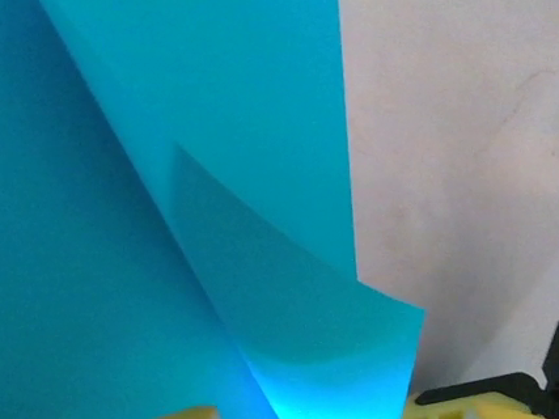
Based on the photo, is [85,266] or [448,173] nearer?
[85,266]

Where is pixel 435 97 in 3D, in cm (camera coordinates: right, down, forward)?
(5.3, -3.8, 17.2)

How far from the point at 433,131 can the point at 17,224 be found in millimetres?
129

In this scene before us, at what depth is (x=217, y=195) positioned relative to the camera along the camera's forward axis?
11.5cm

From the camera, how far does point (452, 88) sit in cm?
17.8

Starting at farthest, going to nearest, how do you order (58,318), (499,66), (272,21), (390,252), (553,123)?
1. (553,123)
2. (499,66)
3. (390,252)
4. (272,21)
5. (58,318)

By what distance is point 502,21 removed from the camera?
0.638 ft

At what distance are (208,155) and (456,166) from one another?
10.3cm

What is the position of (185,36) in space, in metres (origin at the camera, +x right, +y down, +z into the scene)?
(-0.020, -0.037, 0.114)

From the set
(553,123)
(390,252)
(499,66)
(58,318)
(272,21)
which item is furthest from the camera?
(553,123)

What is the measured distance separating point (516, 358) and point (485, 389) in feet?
0.291

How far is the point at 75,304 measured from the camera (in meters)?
0.105

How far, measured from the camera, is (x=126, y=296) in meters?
0.111

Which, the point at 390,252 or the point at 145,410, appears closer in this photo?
the point at 145,410

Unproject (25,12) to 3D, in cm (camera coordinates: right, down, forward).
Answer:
(-4.4, -3.4, 9.6)

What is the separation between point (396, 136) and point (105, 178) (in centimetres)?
9.2

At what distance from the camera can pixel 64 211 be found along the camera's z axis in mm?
102

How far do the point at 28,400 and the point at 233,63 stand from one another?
0.269ft

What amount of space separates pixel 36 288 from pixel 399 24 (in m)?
0.124

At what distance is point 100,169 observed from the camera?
0.106m

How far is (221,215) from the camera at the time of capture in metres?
0.115

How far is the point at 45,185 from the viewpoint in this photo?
100 mm
